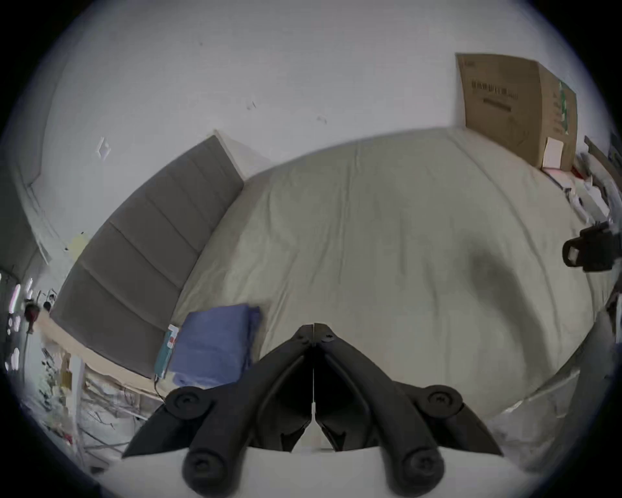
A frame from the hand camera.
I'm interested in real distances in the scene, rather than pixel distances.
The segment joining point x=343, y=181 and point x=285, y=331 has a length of 52 centimeters.
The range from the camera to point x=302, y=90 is 72 centimeters.
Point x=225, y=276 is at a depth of 49 centimeters.
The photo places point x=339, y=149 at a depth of 86 centimeters.
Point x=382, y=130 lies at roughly 86 centimeters from the camera.
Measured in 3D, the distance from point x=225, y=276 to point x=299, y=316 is 28 centimeters.
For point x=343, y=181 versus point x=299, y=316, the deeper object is point x=343, y=181.
